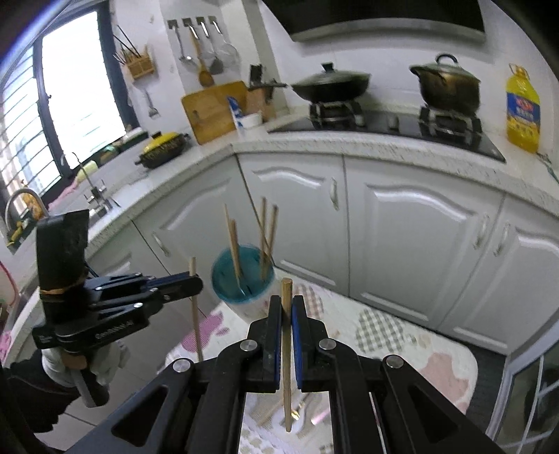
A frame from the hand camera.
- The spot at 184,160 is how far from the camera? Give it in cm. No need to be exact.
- 74 cm
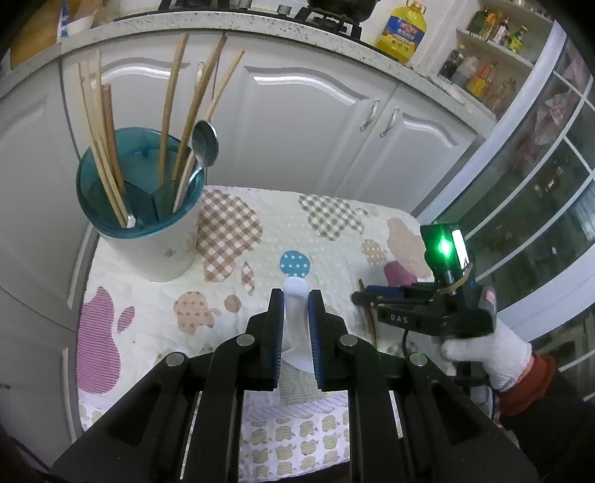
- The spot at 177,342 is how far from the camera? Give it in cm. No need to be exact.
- 21 cm
